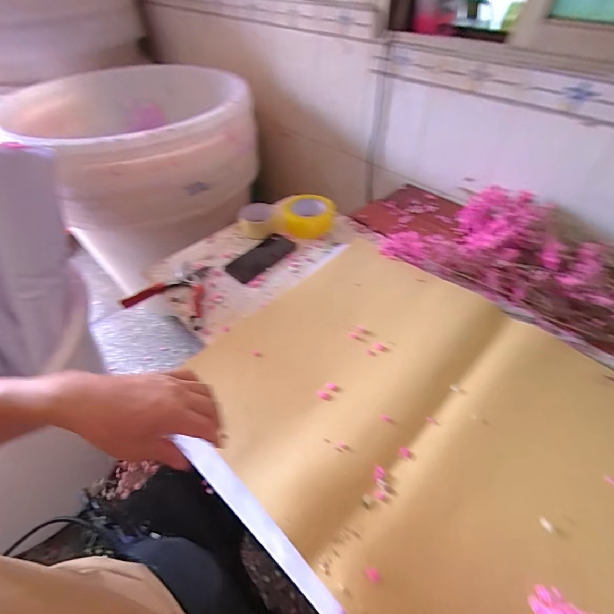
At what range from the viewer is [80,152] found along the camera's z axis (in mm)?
792

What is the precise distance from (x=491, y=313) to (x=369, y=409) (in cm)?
29.5

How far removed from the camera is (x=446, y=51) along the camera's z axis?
0.797 m

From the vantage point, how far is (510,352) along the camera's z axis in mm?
537

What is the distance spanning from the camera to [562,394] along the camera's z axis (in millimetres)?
488

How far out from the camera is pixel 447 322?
0.582 m

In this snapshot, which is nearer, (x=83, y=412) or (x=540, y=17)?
(x=83, y=412)

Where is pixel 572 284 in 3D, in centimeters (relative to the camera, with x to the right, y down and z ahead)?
(48.6, -4.2, 61.0)

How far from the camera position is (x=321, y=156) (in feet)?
4.003

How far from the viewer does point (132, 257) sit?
106.3 centimetres

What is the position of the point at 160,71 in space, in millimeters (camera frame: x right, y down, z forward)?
(-542, -871, 1224)

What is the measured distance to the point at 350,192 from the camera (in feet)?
4.014

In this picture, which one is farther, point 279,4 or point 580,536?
point 279,4

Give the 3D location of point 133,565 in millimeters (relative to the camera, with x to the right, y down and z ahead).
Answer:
(-182, 272, 362)

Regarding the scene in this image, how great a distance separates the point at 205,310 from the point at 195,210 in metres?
0.420

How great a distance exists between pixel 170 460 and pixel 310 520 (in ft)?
0.579

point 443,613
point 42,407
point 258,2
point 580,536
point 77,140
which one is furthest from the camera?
point 258,2

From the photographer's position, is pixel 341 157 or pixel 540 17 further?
pixel 341 157

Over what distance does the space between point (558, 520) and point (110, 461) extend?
693 millimetres

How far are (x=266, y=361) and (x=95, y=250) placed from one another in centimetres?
92.5

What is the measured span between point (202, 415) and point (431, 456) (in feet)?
0.965

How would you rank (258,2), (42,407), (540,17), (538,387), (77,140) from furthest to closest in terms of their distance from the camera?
(258,2)
(77,140)
(540,17)
(538,387)
(42,407)

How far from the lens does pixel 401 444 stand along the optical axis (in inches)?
17.67
